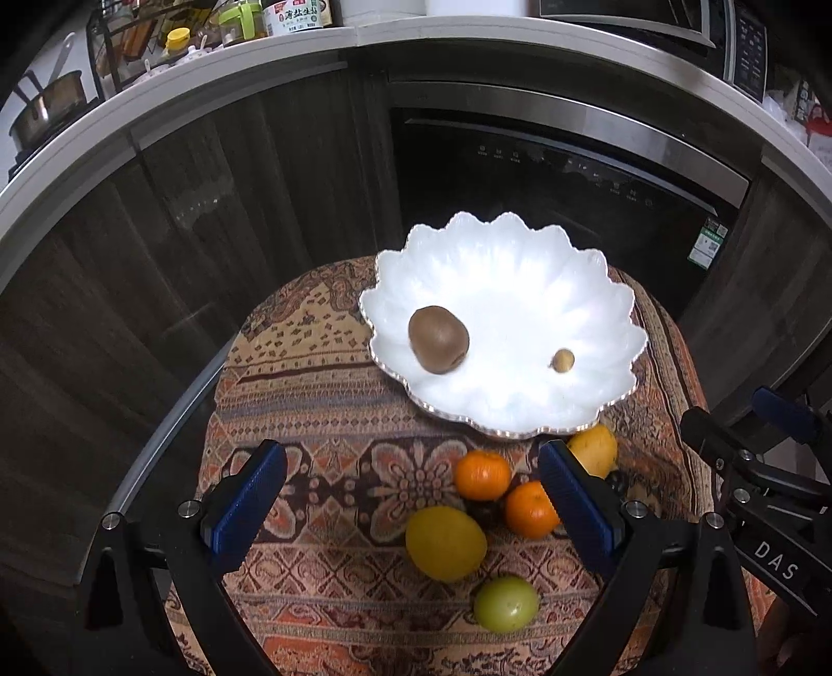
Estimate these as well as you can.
How wide does the brown kiwi at 440,341 measure? Answer in inches. Leave out the unit.
2.1
I'd like the distance from the camera to the green fruit at 507,604. Answer in inches. Leave out the unit.
6.4
How far into the scene is the lemon at 443,541, counting from the camera? Answer in inches. Leave out the unit.
7.5
Tell me the distance from the camera to the brown kiwi at 440,341. Answer in inches. Leave out the unit.
11.3
